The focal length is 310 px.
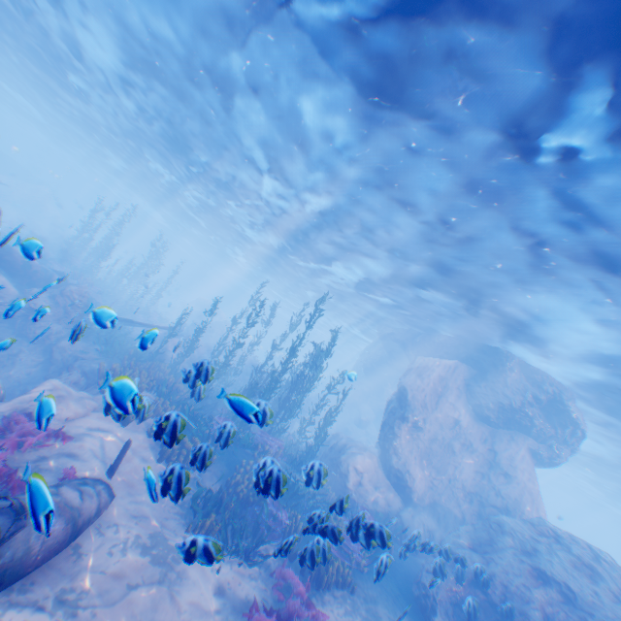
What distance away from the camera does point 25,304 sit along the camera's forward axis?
14.2 metres

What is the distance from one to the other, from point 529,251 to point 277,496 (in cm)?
1121

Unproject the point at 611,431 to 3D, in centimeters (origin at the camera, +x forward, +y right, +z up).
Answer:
(2038, 1977, -793)

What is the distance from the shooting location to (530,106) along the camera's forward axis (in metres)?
6.97

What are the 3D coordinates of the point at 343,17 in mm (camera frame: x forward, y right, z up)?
(7664, 802, 7221)

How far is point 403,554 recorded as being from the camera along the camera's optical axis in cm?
893

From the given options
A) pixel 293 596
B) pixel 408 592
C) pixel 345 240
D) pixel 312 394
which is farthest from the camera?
pixel 312 394

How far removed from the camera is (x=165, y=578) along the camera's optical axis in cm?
646

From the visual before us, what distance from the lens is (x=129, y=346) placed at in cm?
1706

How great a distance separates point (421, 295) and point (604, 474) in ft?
101

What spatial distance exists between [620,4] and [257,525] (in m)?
14.0

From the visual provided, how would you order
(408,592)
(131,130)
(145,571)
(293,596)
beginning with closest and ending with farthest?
(145,571) < (293,596) < (408,592) < (131,130)

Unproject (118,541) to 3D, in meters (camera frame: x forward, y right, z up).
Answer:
(6.56, -4.05, -4.89)

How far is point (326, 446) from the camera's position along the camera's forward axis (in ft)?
64.1

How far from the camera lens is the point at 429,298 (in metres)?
18.9

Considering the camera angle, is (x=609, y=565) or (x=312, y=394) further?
(x=312, y=394)

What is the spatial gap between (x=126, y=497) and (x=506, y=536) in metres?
13.5

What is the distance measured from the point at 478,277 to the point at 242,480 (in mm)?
12792

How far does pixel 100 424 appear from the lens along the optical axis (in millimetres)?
9453

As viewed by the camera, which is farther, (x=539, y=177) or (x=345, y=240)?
(x=345, y=240)

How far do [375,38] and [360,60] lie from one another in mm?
752

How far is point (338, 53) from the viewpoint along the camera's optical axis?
8555mm

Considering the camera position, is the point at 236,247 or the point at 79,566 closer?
the point at 79,566
